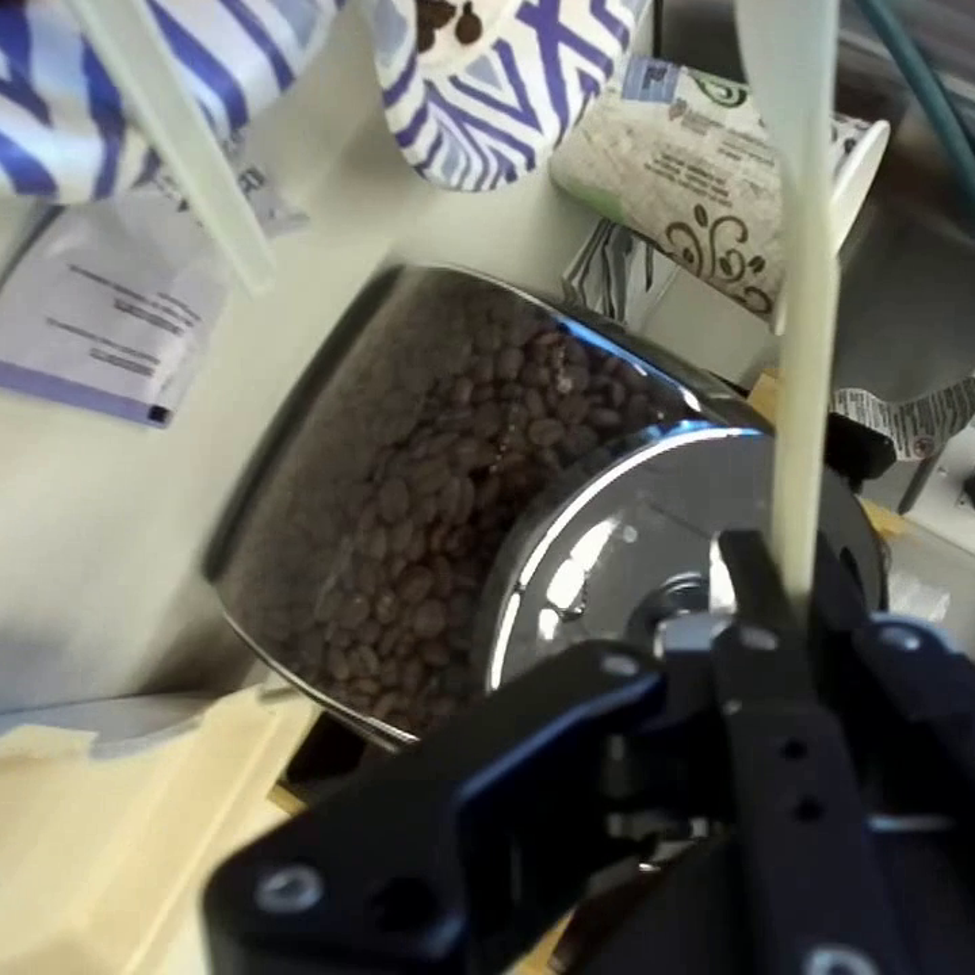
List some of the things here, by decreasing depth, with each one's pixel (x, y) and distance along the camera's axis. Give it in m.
- patterned paper cup: [680, 157]; 0.372 m
- blue striped paper bowl: [484, 113]; 0.289 m
- coffee bean jar: [356, 554]; 0.274 m

